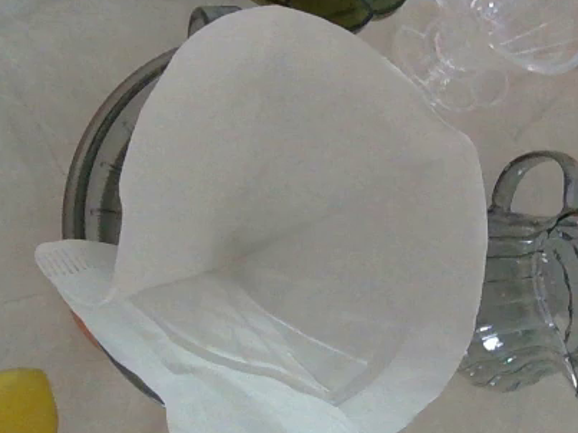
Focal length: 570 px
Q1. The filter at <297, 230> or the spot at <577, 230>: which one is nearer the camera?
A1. the filter at <297, 230>

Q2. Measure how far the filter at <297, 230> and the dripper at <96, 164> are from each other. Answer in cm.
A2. 7.8cm

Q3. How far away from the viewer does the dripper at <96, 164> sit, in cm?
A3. 13.3cm

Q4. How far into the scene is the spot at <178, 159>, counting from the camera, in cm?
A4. 13.0cm

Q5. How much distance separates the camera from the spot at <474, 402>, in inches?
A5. 13.3in

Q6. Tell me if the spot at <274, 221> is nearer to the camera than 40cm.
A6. yes

